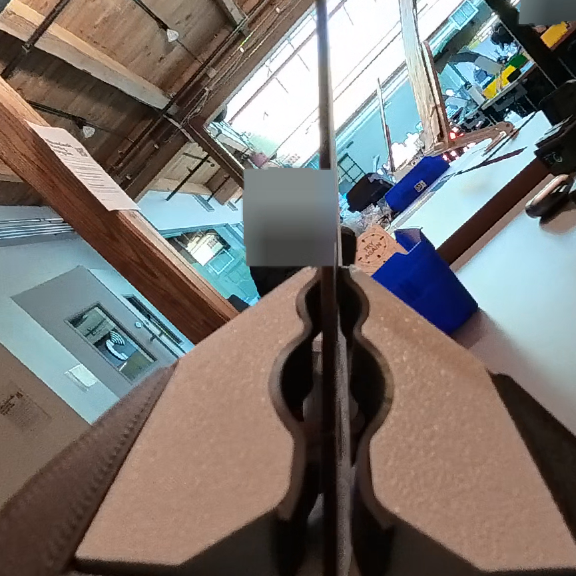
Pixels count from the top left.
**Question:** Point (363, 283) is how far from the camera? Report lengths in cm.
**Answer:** 11.9 cm.

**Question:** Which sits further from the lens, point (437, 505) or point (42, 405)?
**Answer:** Point (42, 405).

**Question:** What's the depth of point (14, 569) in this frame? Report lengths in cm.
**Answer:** 6.5 cm.

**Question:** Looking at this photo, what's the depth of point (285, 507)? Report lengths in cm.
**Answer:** 7.0 cm.

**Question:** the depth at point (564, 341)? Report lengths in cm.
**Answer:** 34.6 cm.

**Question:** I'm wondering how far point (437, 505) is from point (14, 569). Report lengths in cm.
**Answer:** 5.2 cm.

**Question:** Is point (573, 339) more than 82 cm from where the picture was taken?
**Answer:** No.

